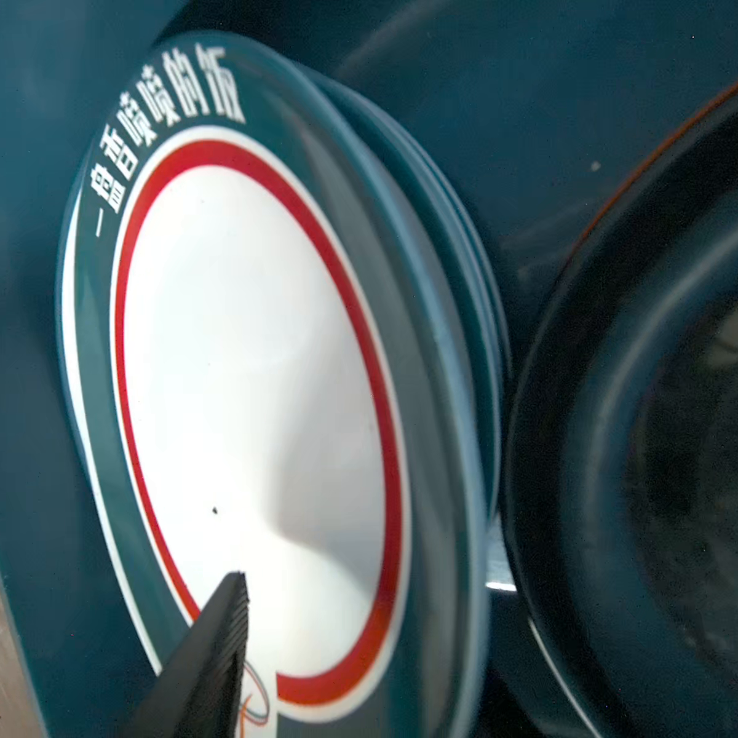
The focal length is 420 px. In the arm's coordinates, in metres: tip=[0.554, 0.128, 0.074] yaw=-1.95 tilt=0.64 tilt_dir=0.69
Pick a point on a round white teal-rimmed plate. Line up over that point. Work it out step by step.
Round white teal-rimmed plate: at (261, 339)
Spot straight below the gripper: (352, 559)
Offset right in the picture ≈ -0.033 m
Offset up in the picture ≈ 0.049 m
Picture right, in the arm's axes = (cos(yaw), sin(yaw)) = (cos(-1.95), sin(-1.95)) = (-0.370, -0.929)
Picture up, in the arm's axes = (-sin(yaw), cos(yaw)) = (0.929, -0.370)
Move = offset right · picture right + offset up · picture up = -0.033 · (-0.370, -0.929) + 0.049 · (0.929, -0.370) = (0.058, 0.013) m
New position = tip + move = (0.554, 0.128) + (0.058, 0.013) = (0.612, 0.141) m
Distance to move = √(0.058² + 0.013²) = 0.059 m
Lined up before the move (within 0.02 m)? 0.059 ≥ 0.02, so no
